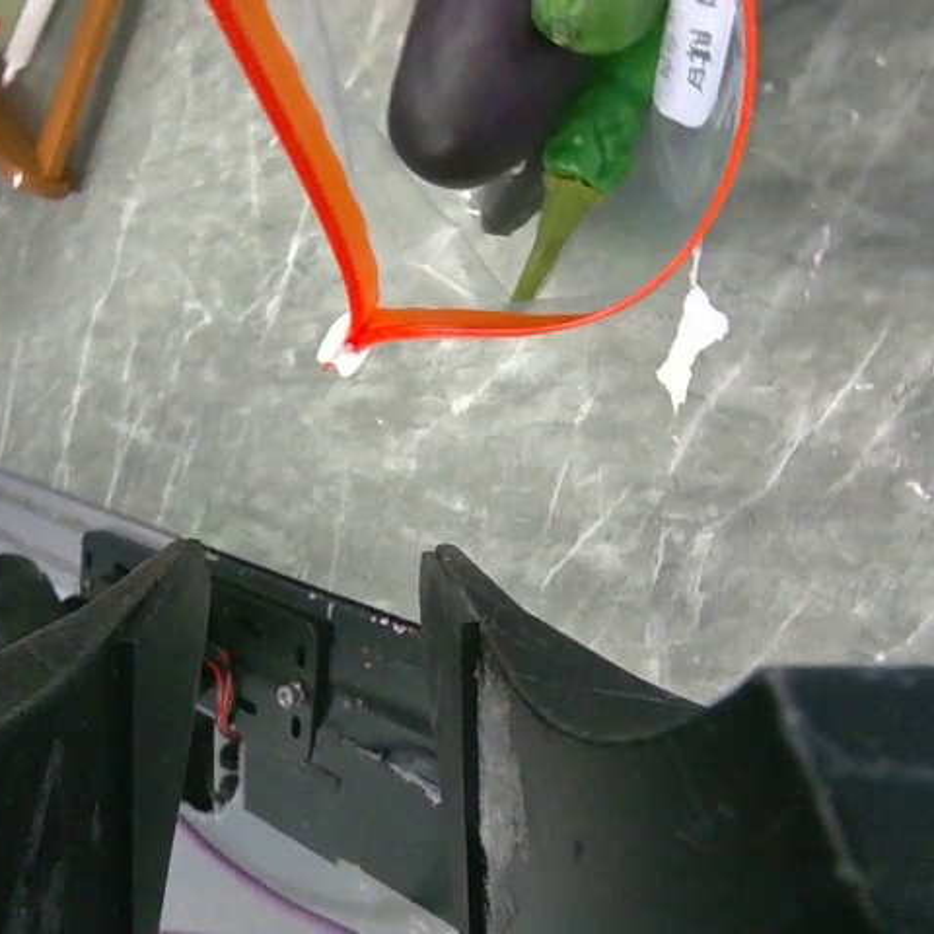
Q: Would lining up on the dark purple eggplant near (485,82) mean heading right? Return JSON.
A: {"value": true}
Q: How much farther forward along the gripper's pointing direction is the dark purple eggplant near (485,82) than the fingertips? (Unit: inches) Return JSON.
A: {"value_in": 5.1}
